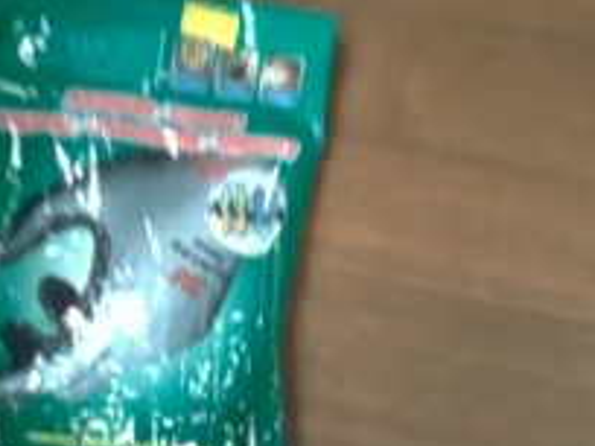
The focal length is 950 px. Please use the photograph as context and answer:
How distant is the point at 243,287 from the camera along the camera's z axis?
0.347 metres

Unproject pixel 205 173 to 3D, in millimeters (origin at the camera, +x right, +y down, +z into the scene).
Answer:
(-35, -18, 352)

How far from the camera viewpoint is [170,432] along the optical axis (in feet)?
1.100

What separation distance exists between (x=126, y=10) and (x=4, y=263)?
107mm

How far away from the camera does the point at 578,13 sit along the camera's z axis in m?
0.405

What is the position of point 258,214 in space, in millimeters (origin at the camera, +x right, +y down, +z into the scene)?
(-15, -3, 353)

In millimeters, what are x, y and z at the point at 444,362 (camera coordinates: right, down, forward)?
(56, 54, 372)

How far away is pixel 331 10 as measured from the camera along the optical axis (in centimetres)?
39.1

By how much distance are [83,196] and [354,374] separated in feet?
0.404

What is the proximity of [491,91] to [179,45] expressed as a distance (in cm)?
13.0

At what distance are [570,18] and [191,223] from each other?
184 millimetres

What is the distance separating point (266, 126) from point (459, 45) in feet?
0.307

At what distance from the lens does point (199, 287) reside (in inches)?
13.56

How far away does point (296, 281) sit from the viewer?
37.0cm

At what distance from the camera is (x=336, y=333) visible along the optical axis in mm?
369

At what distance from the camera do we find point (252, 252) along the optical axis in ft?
1.149

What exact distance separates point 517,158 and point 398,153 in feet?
0.161

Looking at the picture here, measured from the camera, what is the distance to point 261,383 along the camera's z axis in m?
0.344
